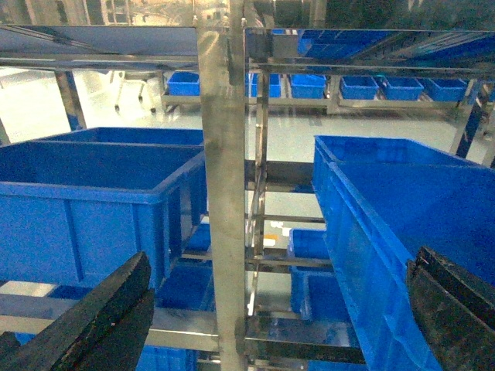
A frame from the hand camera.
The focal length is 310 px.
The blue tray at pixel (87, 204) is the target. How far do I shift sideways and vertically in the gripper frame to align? Left: 23.9cm and down: 16.6cm.
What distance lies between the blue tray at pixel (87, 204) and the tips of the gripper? 41.2cm.
